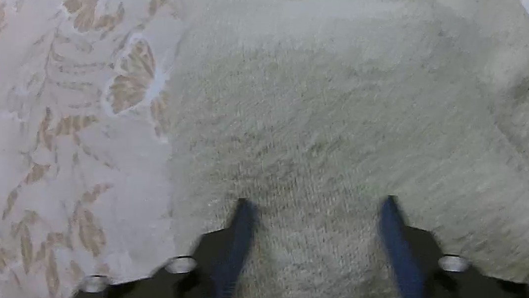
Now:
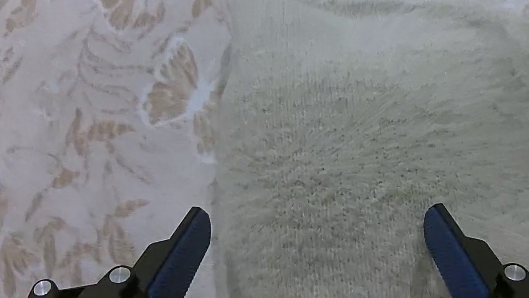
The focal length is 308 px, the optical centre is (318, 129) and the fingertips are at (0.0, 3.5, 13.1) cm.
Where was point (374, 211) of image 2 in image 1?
[305, 161]
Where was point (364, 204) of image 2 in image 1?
[295, 154]
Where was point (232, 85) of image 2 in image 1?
[184, 71]
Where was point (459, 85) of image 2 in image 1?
[386, 46]
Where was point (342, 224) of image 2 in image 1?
[276, 174]
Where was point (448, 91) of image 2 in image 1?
[375, 51]
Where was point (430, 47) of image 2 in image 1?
[360, 17]
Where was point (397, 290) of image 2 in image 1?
[334, 235]
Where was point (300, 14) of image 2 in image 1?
[243, 1]
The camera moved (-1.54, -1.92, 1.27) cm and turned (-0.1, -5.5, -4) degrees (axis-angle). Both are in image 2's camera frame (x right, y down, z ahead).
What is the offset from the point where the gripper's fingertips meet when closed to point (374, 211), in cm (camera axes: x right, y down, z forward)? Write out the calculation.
Match in image 1: (305, 161)
Lens distortion: small
Without the rotation = (305, 161) rotated by (0.1, 5.5, 4) degrees = (332, 161)
Disparity in y = 161 - 211 = -50 px
Pixels from centre = 161 - 129 = 32 px
Depth = (focal length * move down - pixels from centre * move ahead) / disparity = (308 * (-1.92) - 32 * 1.27) / (-50) = (-591.36 - 40.64) / (-50) = -632 / (-50) = 12.6 cm
Right of the camera: about 2.4 cm
Down from the camera: about 3.5 cm
From the fingertips = (right, down, depth) - fingertips = (2.4, 3.5, 12.6) - (0.0, 3.5, 13.1) = (2.4, 0.0, -0.5) cm
Between the fingers? maybe
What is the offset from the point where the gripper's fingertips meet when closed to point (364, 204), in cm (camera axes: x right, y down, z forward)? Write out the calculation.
Match in image 1: (295, 154)
Lens distortion: small
Without the rotation = (295, 154) rotated by (0.1, 5.5, 4) degrees = (323, 153)
Disparity in y = 153 - 204 = -51 px
Pixels from centre = 153 - 129 = 24 px
Depth = (focal length * move down - pixels from centre * move ahead) / disparity = (308 * (-1.92) - 24 * 1.27) / (-51) = (-591.36 - 30.48) / (-51) = -621.84 / (-51) = 12.2 cm
Right of the camera: about 1.9 cm
Down from the camera: about 3.1 cm
From the fingertips = (right, down, depth) - fingertips = (1.9, 3.1, 12.2) - (0.0, 3.5, 13.1) = (1.9, -0.4, -0.9) cm
Between the fingers? yes
